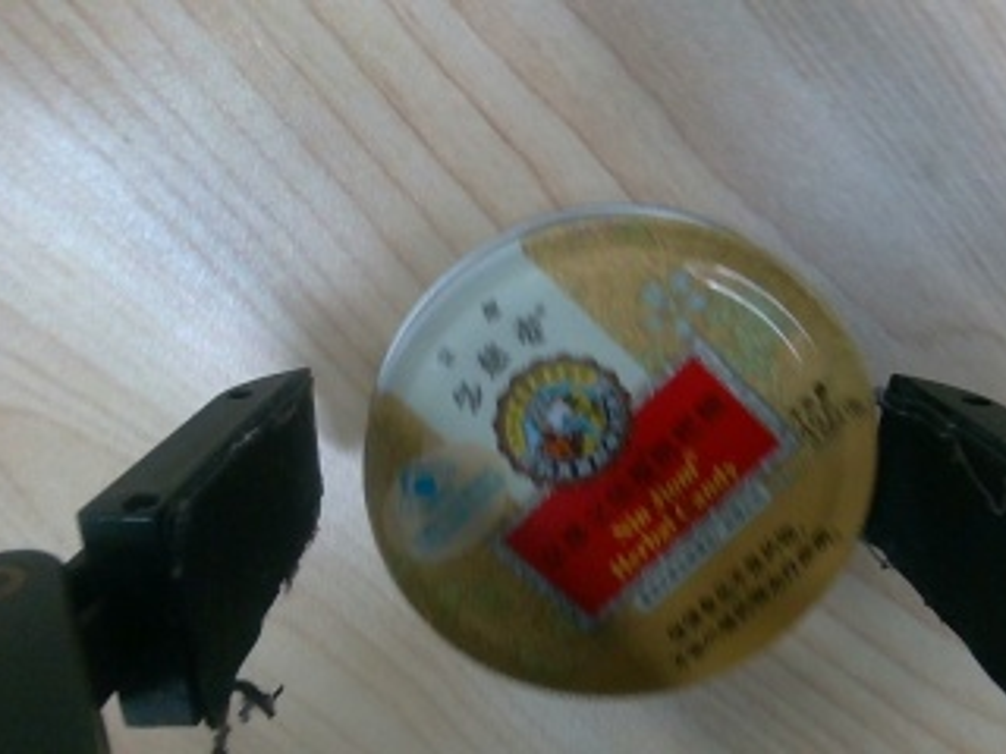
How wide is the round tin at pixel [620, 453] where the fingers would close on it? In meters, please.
~0.069m
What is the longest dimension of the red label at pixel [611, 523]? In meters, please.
~0.036m
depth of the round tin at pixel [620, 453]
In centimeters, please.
~9.2cm
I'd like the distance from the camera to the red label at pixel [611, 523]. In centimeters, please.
~9.5cm
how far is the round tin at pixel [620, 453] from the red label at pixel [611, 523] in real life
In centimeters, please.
~1.0cm
